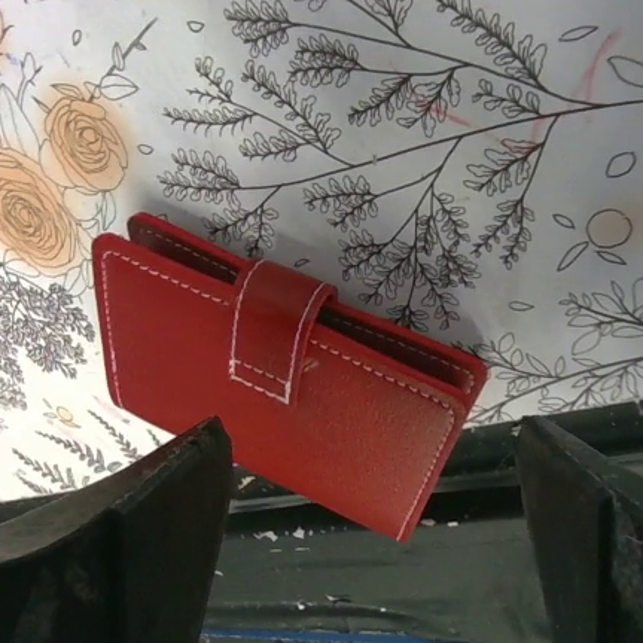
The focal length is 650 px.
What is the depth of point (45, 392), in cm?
25.4
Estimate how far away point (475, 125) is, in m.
0.134
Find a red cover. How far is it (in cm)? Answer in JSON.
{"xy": [338, 396], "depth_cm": 16.3}
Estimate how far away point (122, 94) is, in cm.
16.2
